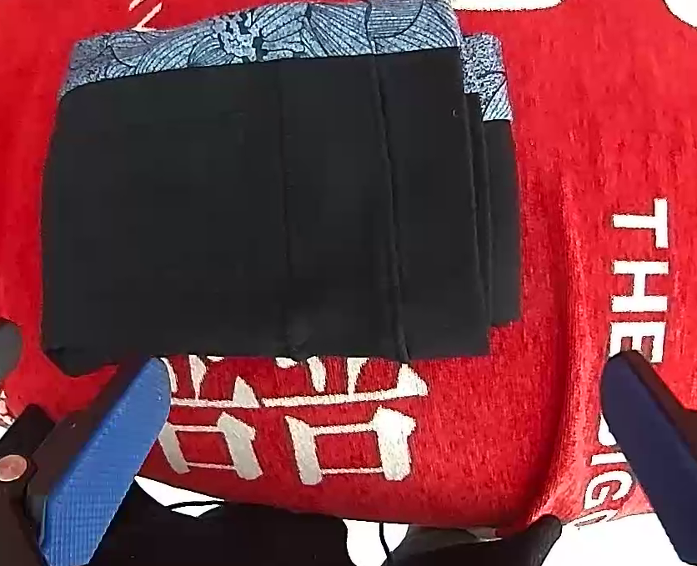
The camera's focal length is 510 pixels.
How far apart, point to point, are the spot at pixel [127, 283] and the spot at pixel [246, 197]? In cm, please. Leave out the unit.

8.6

At what distance from the camera does the spot at pixel [246, 197] appear? In cm, please. Leave out the unit.

26.5

How far does the camera sit from the spot at pixel [518, 77]? In cm, please. Leave out the unit.

29.7

What distance is there between the spot at pixel [518, 77] and the spot at pixel [286, 221]? In cm, please. Leave out the unit.

17.6

Find the distance between the spot at pixel [286, 221] and the camera. In cm, please. Leave out the unit.

26.3

distance from camera to the spot at pixel [664, 160]? In cm, please. Leave out the unit.

28.2

